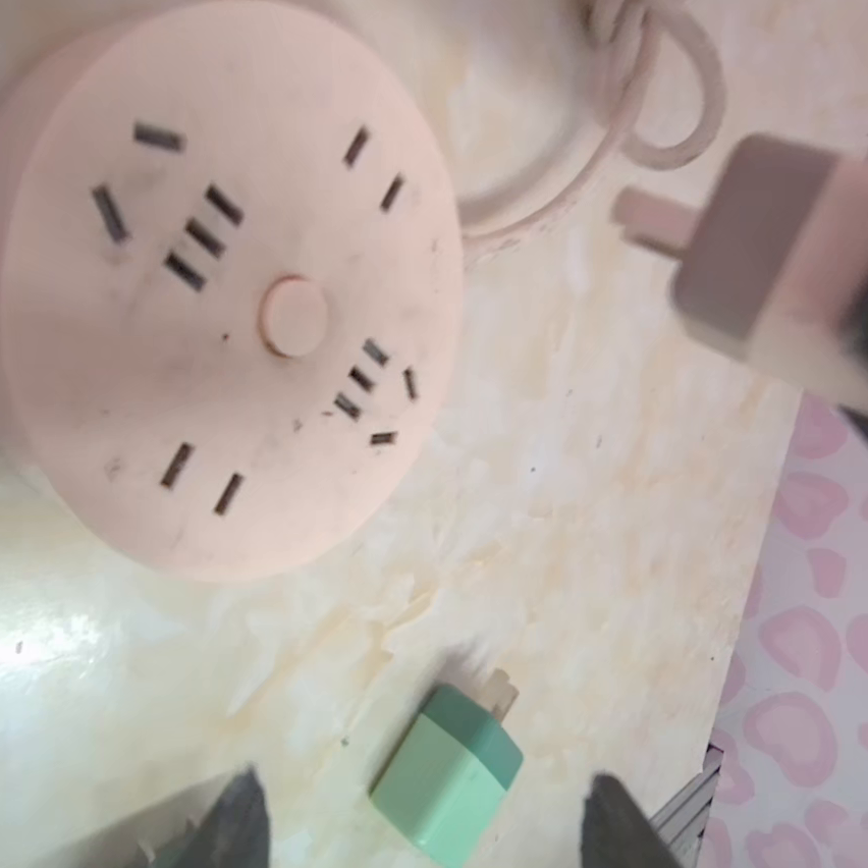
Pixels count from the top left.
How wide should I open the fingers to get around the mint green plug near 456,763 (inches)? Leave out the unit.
1.7
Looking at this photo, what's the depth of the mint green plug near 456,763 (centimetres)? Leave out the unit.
22.6
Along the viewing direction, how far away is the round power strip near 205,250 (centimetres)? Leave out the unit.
11.4
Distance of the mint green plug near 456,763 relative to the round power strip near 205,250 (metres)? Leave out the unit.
0.180
